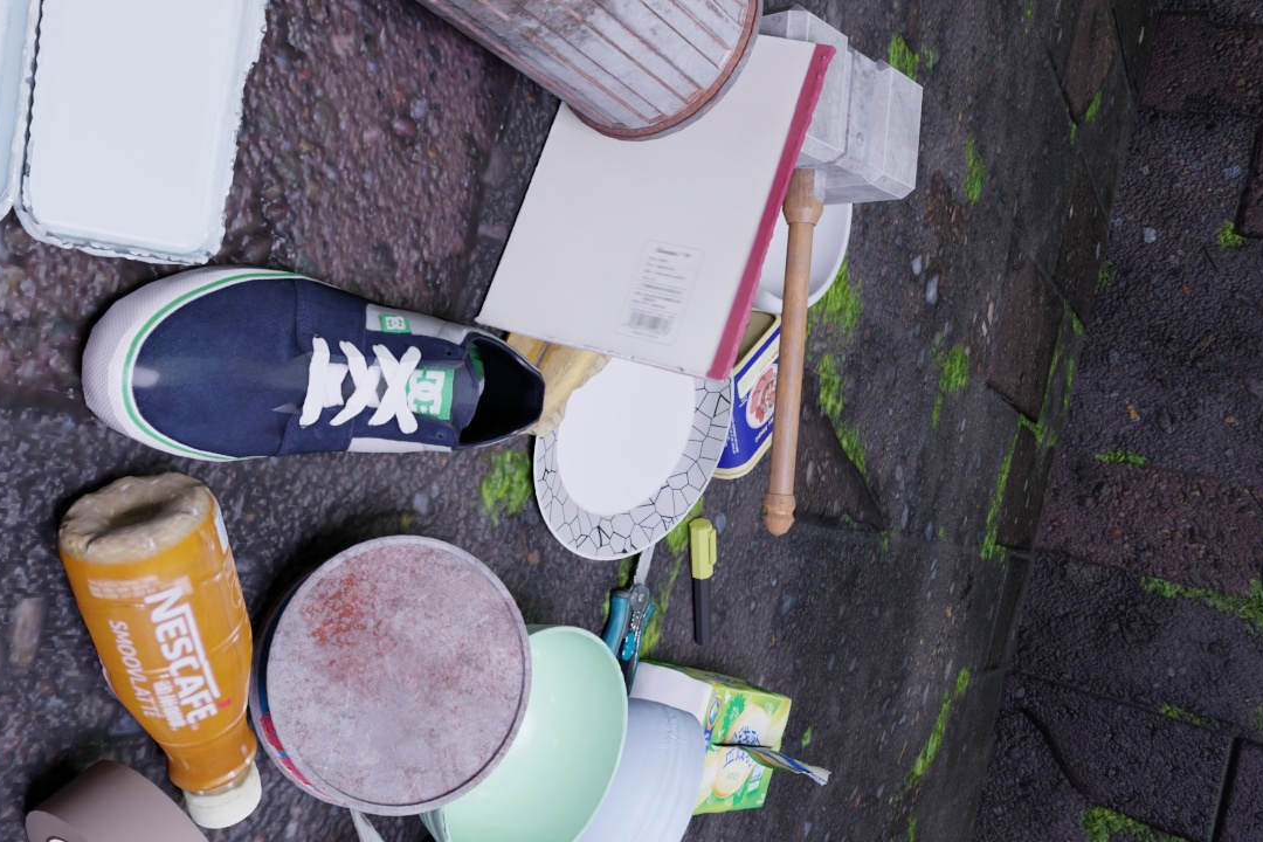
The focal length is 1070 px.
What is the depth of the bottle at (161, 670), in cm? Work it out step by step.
Edge pixels: (121, 477), (237, 823)
Physical span ≈ 15.4 cm
Span in pixels = sqrt((237 - 121)^2 + (823 - 477)^2) = 365 px
Depth = focal length * physical span / span in pixels = 1070 * 15.4 / 365 = 45.1 cm
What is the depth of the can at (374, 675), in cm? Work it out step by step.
Edge pixels: (252, 675), (531, 675)
Physical span ≈ 13.7 cm
Span in pixels = 531 - 252 = 279 px
Depth = focal length * physical span / span in pixels = 1070 * 13.7 / 279 = 52.5 cm
